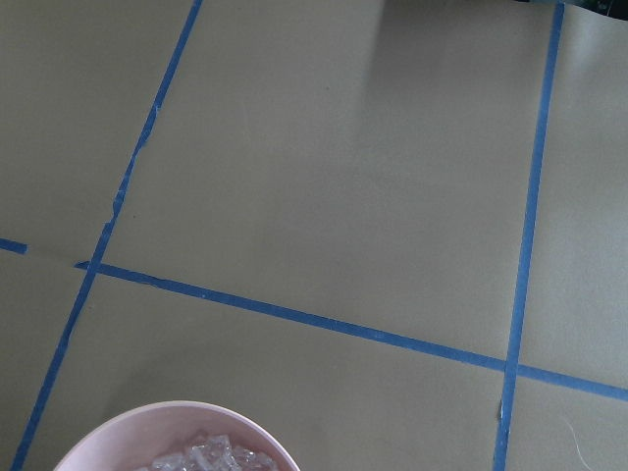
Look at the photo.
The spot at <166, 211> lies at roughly 453 millimeters from the camera.
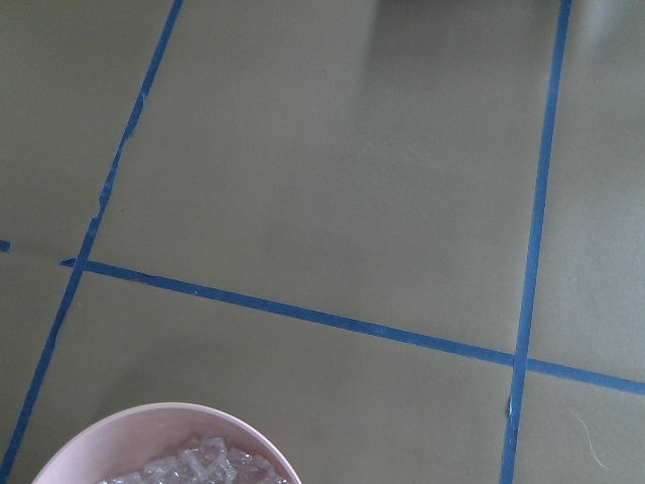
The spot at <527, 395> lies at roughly 389 millimeters from the camera.
